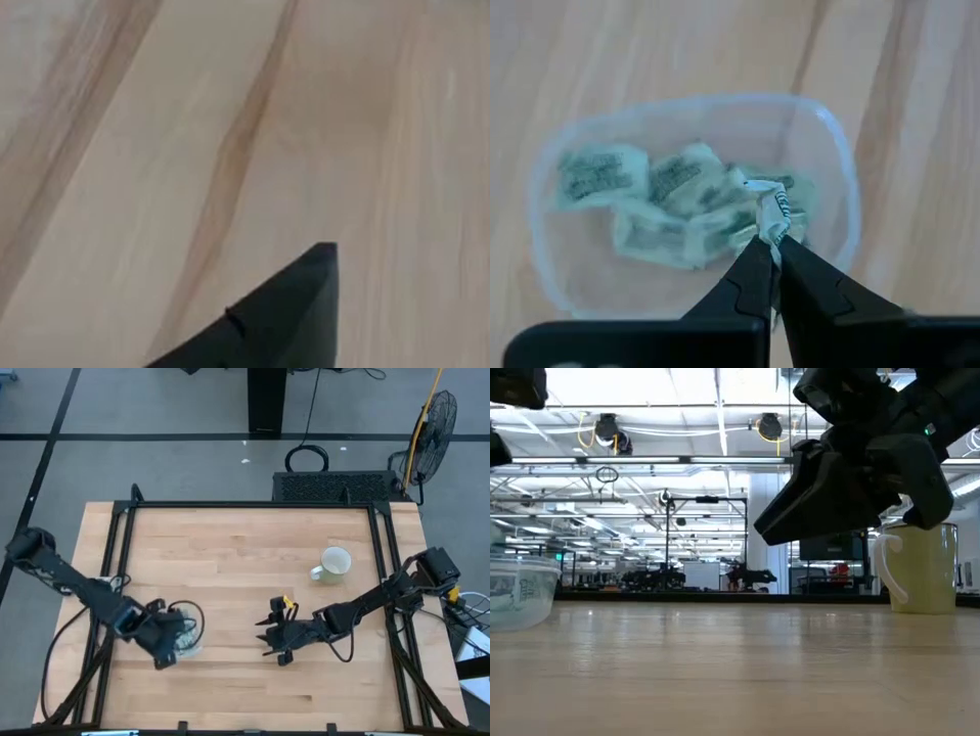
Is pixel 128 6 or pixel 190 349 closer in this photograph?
pixel 190 349

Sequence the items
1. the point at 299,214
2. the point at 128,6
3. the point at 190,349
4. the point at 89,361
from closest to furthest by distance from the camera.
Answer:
the point at 190,349 < the point at 89,361 < the point at 299,214 < the point at 128,6

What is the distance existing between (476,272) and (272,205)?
3.00 inches

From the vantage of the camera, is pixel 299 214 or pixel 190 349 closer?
pixel 190 349

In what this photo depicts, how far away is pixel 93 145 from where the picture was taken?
186 millimetres

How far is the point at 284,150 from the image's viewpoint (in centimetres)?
20.0

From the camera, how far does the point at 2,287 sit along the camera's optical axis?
0.533 ft

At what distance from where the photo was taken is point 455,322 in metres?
0.183

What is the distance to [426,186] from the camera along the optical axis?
20.7cm

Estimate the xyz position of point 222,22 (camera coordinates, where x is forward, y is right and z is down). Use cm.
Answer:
(22.0, -0.7, -6.0)

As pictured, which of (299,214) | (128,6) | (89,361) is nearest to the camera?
(89,361)

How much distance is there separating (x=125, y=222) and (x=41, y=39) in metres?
0.068

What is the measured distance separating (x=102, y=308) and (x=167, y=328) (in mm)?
18

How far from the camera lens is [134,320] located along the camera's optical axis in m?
0.165

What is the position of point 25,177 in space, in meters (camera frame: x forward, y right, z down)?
(0.177, -0.060, -0.002)

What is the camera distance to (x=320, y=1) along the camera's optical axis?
0.239m

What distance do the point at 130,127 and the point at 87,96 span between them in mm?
16

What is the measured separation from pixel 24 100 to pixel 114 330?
0.075 meters

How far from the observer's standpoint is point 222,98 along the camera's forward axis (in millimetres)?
204

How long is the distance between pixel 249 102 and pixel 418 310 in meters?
0.091

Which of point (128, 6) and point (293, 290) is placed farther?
point (128, 6)

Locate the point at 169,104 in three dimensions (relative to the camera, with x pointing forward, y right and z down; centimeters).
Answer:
(19.9, -2.4, -2.6)

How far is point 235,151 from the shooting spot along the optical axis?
196mm
